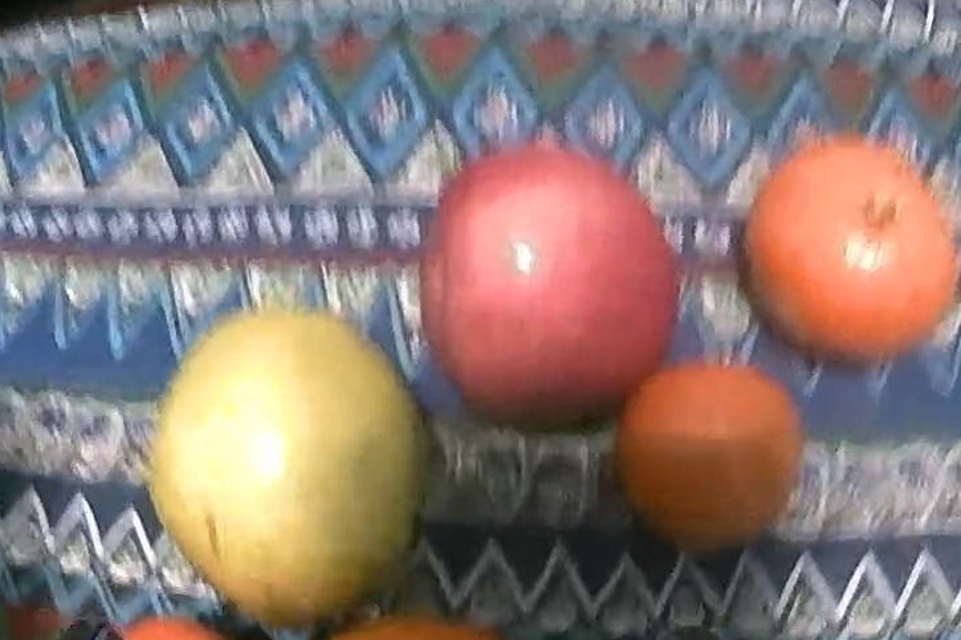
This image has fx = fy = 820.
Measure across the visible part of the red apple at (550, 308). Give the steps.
Physical span ≈ 6.8 cm
Endpoints: (550, 145), (550, 426)
Span in pixels = 426 - 145 = 281 px
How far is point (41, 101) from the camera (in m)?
0.294
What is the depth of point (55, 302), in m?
0.271
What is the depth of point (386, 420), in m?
0.189
